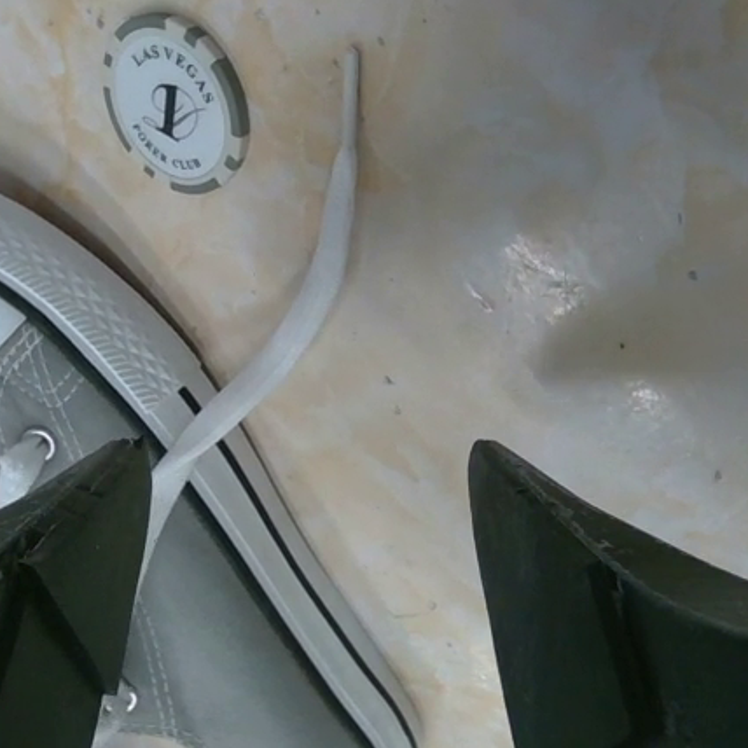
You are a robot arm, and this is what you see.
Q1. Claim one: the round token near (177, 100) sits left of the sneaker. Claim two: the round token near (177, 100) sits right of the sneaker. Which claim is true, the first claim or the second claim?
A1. the second claim

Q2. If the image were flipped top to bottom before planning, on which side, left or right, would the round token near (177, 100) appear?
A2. left

